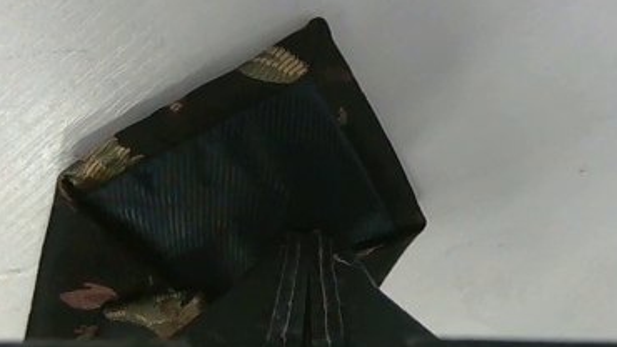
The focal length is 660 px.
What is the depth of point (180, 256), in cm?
14.3
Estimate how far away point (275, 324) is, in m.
0.083
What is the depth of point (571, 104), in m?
0.151
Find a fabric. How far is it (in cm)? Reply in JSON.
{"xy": [270, 150], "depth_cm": 13.4}
